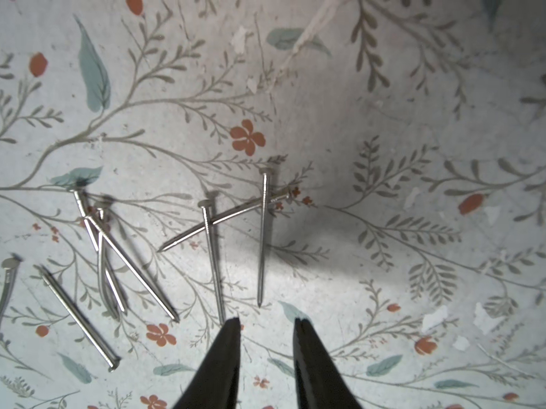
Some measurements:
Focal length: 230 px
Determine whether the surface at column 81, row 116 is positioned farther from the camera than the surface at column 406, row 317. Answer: no
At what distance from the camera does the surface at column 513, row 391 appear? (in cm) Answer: around 14.0 centimeters
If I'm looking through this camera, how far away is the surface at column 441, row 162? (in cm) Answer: around 9.7 centimeters
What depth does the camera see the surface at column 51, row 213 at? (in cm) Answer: around 11.6 centimeters
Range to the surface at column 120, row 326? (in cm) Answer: around 14.0 centimeters
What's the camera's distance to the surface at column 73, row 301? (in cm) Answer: around 13.5 centimeters
